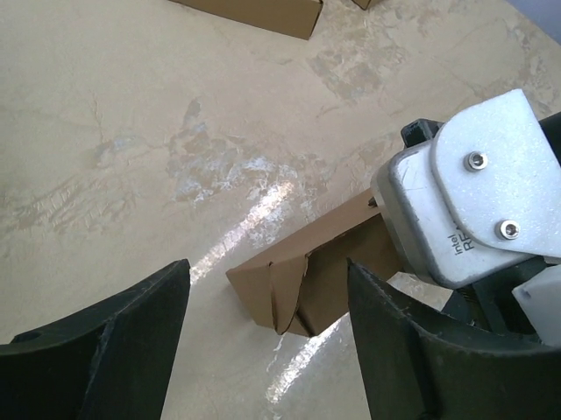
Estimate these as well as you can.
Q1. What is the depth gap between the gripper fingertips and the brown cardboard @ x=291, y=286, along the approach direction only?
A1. 14 mm

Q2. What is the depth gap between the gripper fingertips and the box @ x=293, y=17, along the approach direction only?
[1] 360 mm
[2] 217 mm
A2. [1] 360 mm

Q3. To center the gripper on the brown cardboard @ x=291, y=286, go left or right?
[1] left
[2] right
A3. [2] right

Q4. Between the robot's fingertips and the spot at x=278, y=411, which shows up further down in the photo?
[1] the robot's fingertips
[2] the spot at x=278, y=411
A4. [2] the spot at x=278, y=411

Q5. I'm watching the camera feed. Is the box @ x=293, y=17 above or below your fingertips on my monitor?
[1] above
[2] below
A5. [1] above

